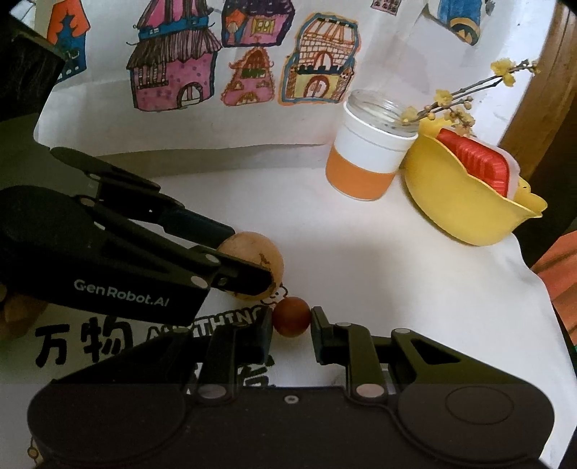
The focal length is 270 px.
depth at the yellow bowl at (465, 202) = 0.232m.
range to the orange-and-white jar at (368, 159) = 0.251m.
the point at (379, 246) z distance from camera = 0.255m.
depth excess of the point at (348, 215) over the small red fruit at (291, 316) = 0.134m.
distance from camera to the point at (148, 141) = 0.208m.
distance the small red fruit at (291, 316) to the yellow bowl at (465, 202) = 0.218m.
